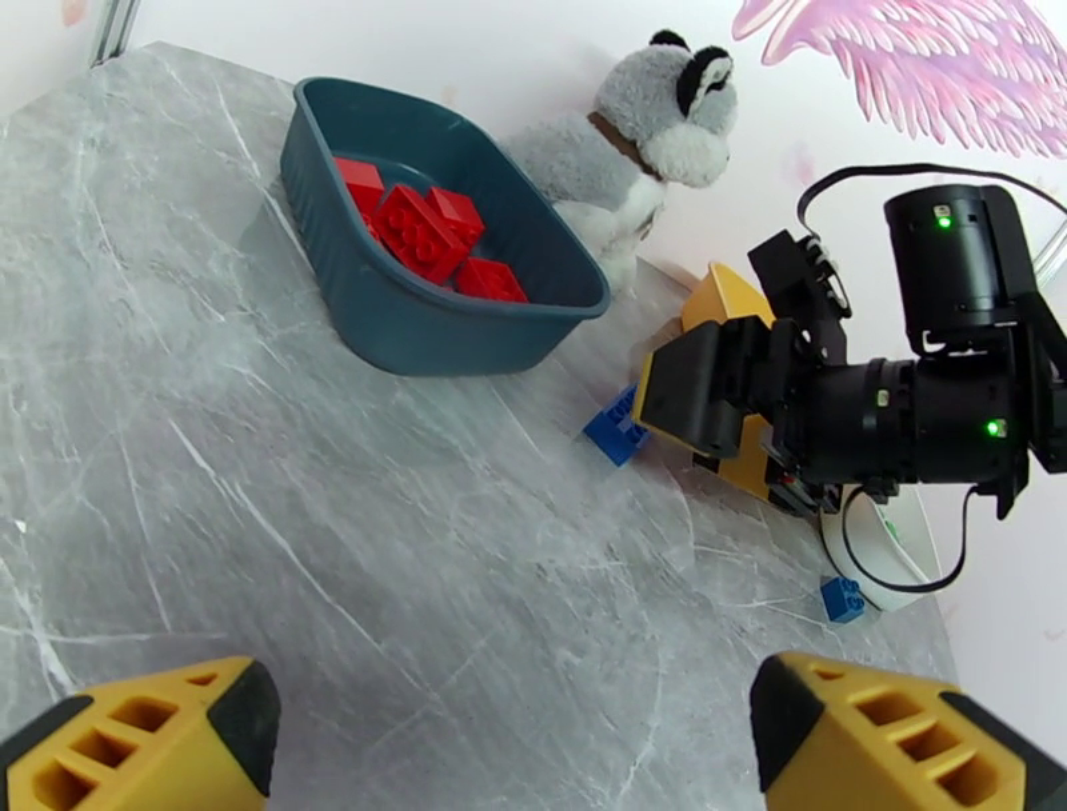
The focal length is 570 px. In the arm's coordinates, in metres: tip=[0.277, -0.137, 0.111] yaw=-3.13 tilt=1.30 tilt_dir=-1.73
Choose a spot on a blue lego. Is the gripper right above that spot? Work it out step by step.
Blue lego: at (612, 428)
Where the gripper would land: (354, 755)
Error right in the picture ≈ 0.118 m
Error up in the picture ≈ 0.196 m
Picture right, in the arm's axes = (cos(yaw), sin(yaw)) = (cos(-3.13), sin(-3.13)) = (-1.000, -0.012)
Picture up, in the arm's axes = (-sin(yaw), cos(yaw)) = (0.012, -1.000)
Move = error right × picture right + error up × picture up = 0.118 × (-1.000, -0.012) + 0.196 × (0.012, -1.000) = (-0.116, -0.197) m
Target = tip + move = (0.277, -0.137) + (-0.116, -0.197) = (0.161, -0.334) m
Length of the move = √((-0.116)² + (-0.197)²) = 0.229 m
Lined up (within 0.02 m)? 0.229 ≥ 0.02, so no
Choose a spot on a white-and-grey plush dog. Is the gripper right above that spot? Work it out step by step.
White-and-grey plush dog: at (658, 128)
Where the gripper would land: (354, 755)
Error right in the picture ≈ 0.082 m
Error up in the picture ≈ 0.349 m
Picture right, in the arm's axes = (cos(yaw), sin(yaw)) = (cos(-3.13), sin(-3.13)) = (-1.000, -0.012)
Picture up, in the arm's axes = (-sin(yaw), cos(yaw)) = (0.012, -1.000)
Move = error right × picture right + error up × picture up = 0.082 × (-1.000, -0.012) + 0.349 × (0.012, -1.000) = (-0.078, -0.350) m
Target = tip + move = (0.277, -0.137) + (-0.078, -0.350) = (0.199, -0.487) m
Length of the move = √((-0.078)² + (-0.350)²) = 0.359 m
Lined up (within 0.02 m)? 0.359 ≥ 0.02, so no
